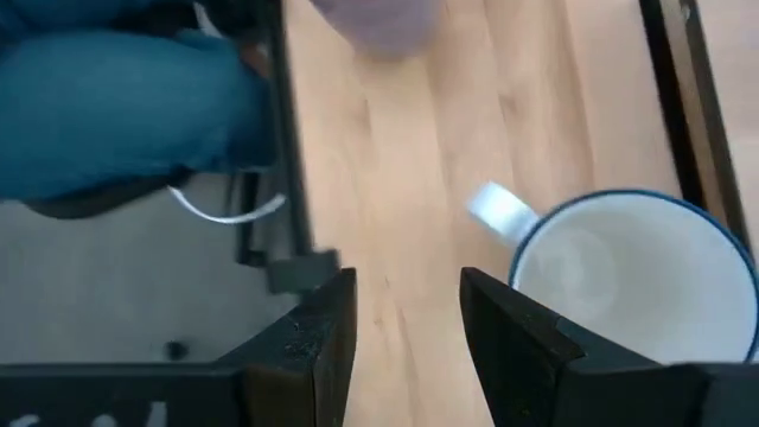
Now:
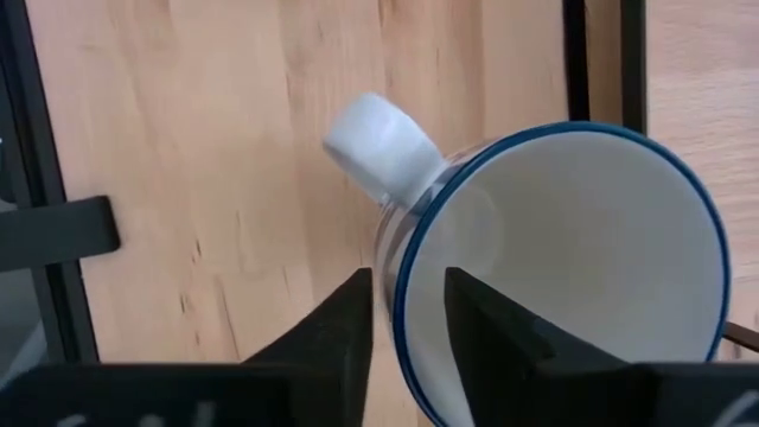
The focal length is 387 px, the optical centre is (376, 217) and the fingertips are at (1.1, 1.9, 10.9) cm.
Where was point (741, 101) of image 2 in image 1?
out of view
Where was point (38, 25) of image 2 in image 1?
[307, 151]
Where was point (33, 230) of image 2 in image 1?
[298, 270]
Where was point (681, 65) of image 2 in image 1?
out of view
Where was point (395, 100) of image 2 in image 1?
[519, 175]
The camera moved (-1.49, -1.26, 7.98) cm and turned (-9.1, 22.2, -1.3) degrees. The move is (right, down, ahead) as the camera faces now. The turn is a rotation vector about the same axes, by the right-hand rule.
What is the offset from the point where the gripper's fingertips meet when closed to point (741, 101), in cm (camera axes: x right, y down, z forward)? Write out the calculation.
Same point in image 1: out of view, so can't triangulate
Estimated depth ≈ 15.2 cm
Right of the camera ≈ 14.6 cm
Down from the camera ≈ -4.6 cm
Offset = (right, down, depth) - fingertips = (14.6, -4.6, 15.2) - (1.1, 1.9, 10.9) = (13.5, -6.5, 4.3) cm
Between the fingers? no
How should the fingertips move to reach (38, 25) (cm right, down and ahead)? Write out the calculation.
Same point in image 1: (307, 151)
Lens distortion: small
Corrected for the turn = (307, 151) rotated by (9.1, -22.2, 1.3) degrees = (126, 64)
Parallax in x = 126 - 38 = 88 px
Pixels from centre = 126 - 376 = -250 px
Depth = (focal length * move right - pixels from centre * move ahead) / parallax = (387 * (-1.49) - (-250) * 7.98) / 88 = (-576.63 - (-1995)) / 88 = 1418.37 / 88 = 16.1 cm
Right of the camera ≈ -14.2 cm
Down from the camera ≈ -8.1 cm
Offset = (right, down, depth) - fingertips = (-14.2, -8.1, 16.1) - (1.1, 1.9, 10.9) = (-15.3, -10.0, 5.2) cm
Between the fingers? no
